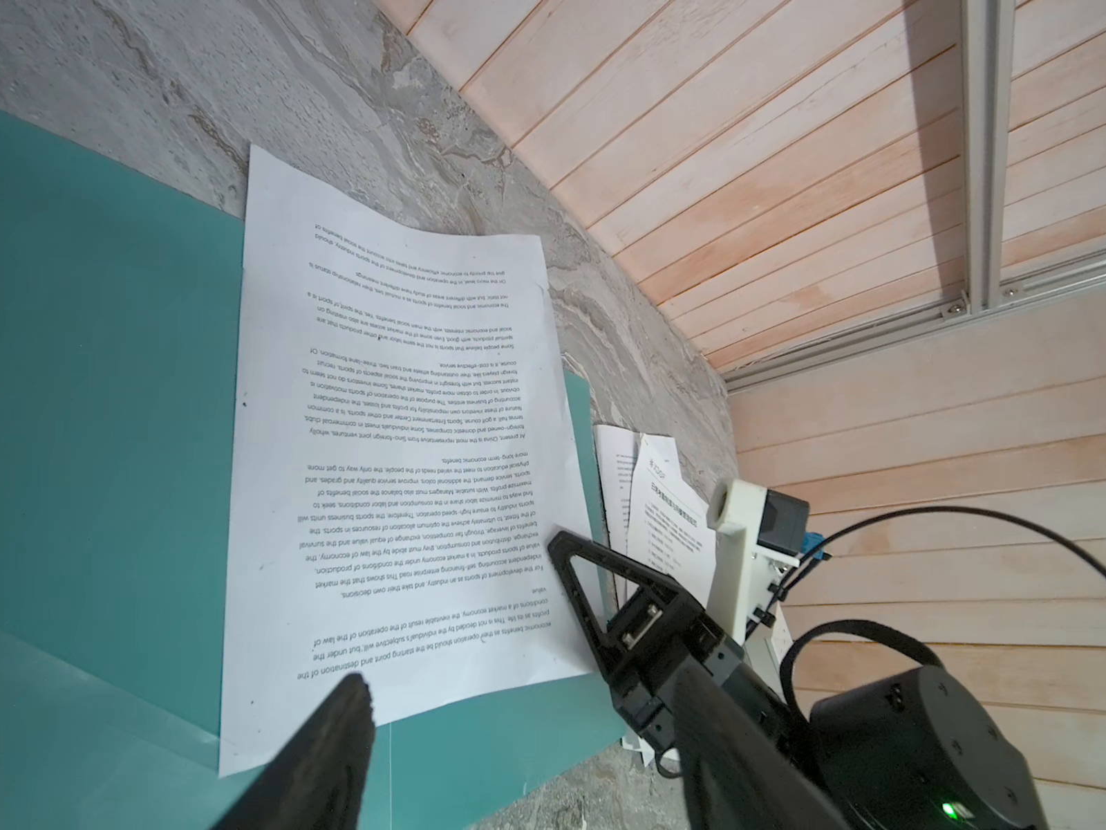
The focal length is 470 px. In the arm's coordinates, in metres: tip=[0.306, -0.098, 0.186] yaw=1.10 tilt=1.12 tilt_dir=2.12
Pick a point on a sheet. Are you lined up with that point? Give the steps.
Sheet: pixel (408, 476)
Where the gripper would land, going straight down: (221, 672)
Gap right in the picture ≈ 0.084 m
Gap up in the picture ≈ 0.102 m
Picture right, in the arm's axes = (cos(yaw), sin(yaw)) = (cos(1.10), sin(1.10)) = (0.454, 0.891)
Picture up, in the arm's axes = (-sin(yaw), cos(yaw)) = (-0.891, 0.454)
Move = gap right × picture right + gap up × picture up = 0.084 × (0.454, 0.891) + 0.102 × (-0.891, 0.454) = (-0.053, 0.121) m
Target = tip + move = (0.306, -0.098) + (-0.053, 0.121) = (0.253, 0.023) m
Length of the move = √((-0.053)² + 0.121²) = 0.132 m
Lined up (within 0.02 m)? 0.132 ≥ 0.02, so no
